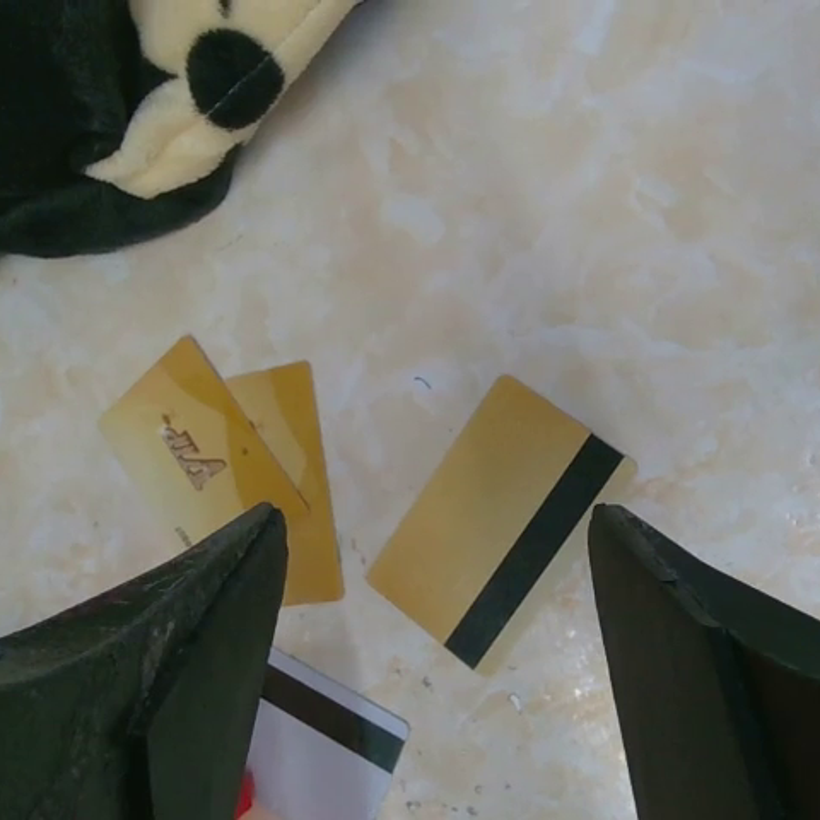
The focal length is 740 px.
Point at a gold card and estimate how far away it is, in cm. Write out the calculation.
Position in the image: (482, 547)
Edge pixels: (426, 629), (571, 418)
Apparent size = sqrt((571 - 426)**2 + (629 - 418)**2) = 256 px
Actual size ~ 8.6 cm
Distance from the camera = focal length * actual size / apparent size = 740 * 8.6 / 256 = 24.9 cm
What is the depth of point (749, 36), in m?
0.230
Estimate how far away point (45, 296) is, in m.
0.304
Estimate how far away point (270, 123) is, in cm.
27.7
